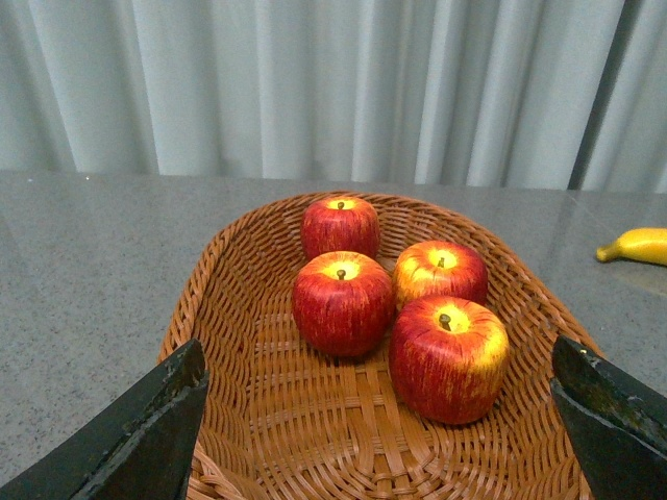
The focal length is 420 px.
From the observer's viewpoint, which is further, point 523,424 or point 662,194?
point 662,194

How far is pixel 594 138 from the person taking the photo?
62.7 centimetres

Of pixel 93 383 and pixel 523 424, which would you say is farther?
pixel 93 383

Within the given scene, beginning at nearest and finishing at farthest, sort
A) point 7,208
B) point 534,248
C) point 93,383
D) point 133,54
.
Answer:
point 93,383 → point 534,248 → point 7,208 → point 133,54

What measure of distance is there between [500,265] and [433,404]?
138 mm

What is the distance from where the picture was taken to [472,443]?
0.769ft

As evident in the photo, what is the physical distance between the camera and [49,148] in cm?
68.9

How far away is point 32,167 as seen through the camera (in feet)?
2.23

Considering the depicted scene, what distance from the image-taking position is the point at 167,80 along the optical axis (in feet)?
1.94

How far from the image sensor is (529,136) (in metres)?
0.64

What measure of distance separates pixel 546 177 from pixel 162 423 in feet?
2.31

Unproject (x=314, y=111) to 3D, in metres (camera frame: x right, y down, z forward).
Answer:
(-0.029, -0.220, 0.633)

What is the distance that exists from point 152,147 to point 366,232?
1.577 ft

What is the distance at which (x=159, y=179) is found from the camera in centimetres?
65.1

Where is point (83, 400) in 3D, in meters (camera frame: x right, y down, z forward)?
(-0.164, 0.095, 0.271)

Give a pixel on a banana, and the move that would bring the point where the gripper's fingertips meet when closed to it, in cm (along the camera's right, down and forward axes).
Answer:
(637, 244), offset (31.7, -3.4, 34.0)

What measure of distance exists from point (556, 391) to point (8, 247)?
0.54 metres

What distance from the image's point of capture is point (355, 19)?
56.1 centimetres
